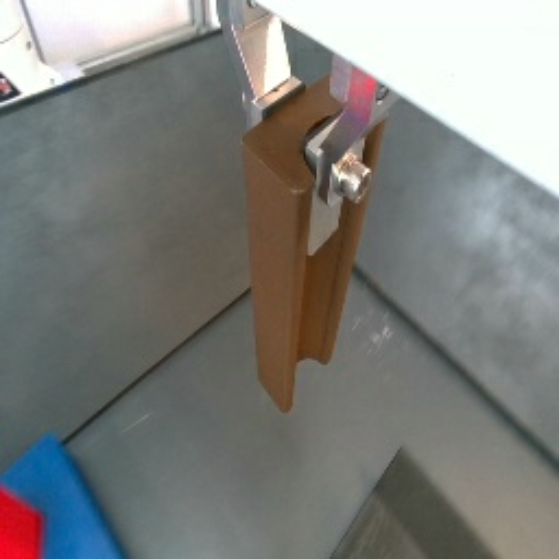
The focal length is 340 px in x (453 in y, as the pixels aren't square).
[request] how far between the point at (x=540, y=533) and the point at (x=121, y=317)
(Unit: centimeters) Reply in plain English.
[reply] As the crow flies, the point at (x=540, y=533) to the point at (x=121, y=317) is 40.6 cm.
[request] What is the Euclidean distance between the point at (x=420, y=287) and the point at (x=108, y=304)? (Unit: centimeters) Reply in plain English.
[reply] The point at (x=420, y=287) and the point at (x=108, y=304) sit about 33.2 cm from each other.
[request] Please report the distance between the lens and the point at (x=204, y=53). (Unit: centimeters) Reply in plain English.
[reply] The point at (x=204, y=53) has a depth from the camera of 37.0 cm.
[request] Estimate the camera's range to the point at (x=420, y=287). (Unit: centimeters) Reply in plain English.
[reply] The point at (x=420, y=287) appears at a camera distance of 39.0 cm.
[request] The point at (x=108, y=304) and the point at (x=319, y=175): which one is nearer to the camera? Reply in plain English.
[reply] Between the point at (x=319, y=175) and the point at (x=108, y=304), the nearer to the camera turns out to be the point at (x=319, y=175).
[request] How much deeper does the point at (x=490, y=357) sit in the image than the point at (x=540, y=533)? (Unit: centimeters) Reply in plain English.
[reply] The point at (x=490, y=357) sits deeper in the scene than the point at (x=540, y=533), by 5.4 cm.
[request] Estimate how far from the lens the point at (x=121, y=317) is. (Unit: centimeters) Reply in plain English.
[reply] The point at (x=121, y=317) is at a depth of 33.0 cm.
